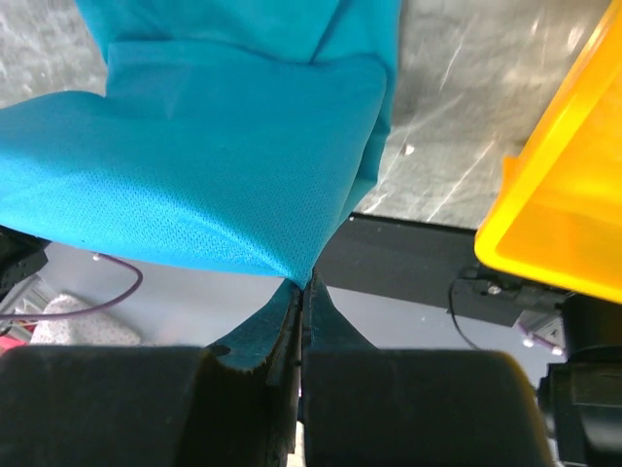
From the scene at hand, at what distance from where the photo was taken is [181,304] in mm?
622

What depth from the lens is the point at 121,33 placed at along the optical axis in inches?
10.60

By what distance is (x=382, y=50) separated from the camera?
22.6 centimetres

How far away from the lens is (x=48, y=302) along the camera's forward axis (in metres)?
0.78

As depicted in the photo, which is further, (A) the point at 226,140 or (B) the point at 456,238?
(B) the point at 456,238

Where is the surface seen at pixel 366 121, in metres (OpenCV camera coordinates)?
(0.026, -0.060, 0.206)

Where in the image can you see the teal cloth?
(224,185)

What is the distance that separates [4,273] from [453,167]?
456mm

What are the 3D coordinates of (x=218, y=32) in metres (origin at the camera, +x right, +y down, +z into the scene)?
(-0.065, -0.129, 0.246)

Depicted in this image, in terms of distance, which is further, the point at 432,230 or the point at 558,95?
the point at 432,230

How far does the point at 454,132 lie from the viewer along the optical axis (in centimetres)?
25.7

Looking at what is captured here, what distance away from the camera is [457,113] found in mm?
247

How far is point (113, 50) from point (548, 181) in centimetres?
31.9

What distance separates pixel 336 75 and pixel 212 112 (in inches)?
3.10

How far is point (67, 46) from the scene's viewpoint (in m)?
0.30

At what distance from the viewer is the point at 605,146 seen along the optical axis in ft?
0.76

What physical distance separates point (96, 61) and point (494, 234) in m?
0.33

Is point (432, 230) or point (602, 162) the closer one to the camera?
point (602, 162)
